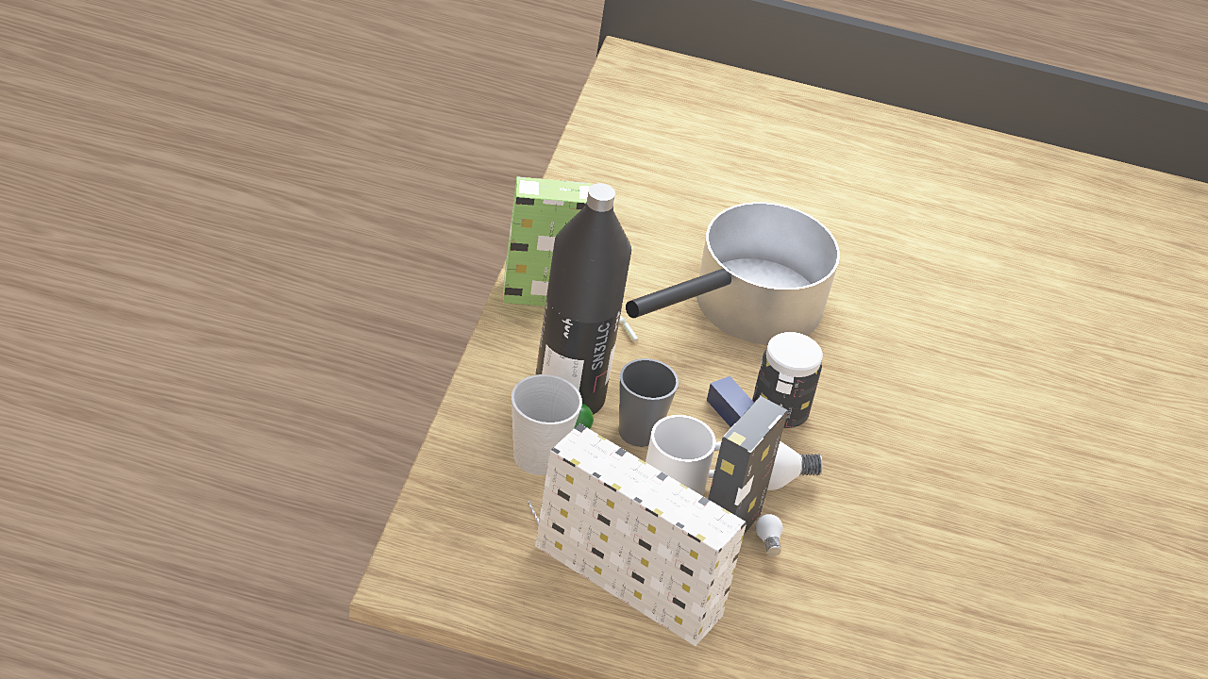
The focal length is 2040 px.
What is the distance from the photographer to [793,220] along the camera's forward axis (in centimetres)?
263.4

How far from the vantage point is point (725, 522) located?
6.962ft

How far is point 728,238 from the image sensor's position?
2.644 m

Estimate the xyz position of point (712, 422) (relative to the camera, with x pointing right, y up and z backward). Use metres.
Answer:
(0.130, -0.100, -2.453)

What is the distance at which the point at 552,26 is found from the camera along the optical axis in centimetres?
459.4

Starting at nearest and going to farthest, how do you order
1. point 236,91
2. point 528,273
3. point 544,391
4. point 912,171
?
point 544,391
point 528,273
point 912,171
point 236,91

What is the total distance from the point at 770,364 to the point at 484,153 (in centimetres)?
191.1

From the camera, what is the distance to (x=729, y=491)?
87.88 inches

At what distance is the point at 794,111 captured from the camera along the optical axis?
2.949 m

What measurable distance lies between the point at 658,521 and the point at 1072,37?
3.049 m

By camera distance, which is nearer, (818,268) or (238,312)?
(818,268)

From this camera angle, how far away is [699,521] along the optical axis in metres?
2.119

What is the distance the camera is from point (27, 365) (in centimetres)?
360.6

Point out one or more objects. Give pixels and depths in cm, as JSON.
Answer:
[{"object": "bulb", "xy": [770, 533], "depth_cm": 229.8}, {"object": "box", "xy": [747, 460], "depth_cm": 219.0}]

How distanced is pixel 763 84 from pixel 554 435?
891 mm

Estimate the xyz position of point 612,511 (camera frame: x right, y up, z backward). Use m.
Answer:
(0.009, -0.182, -2.159)

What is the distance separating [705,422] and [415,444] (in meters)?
1.221
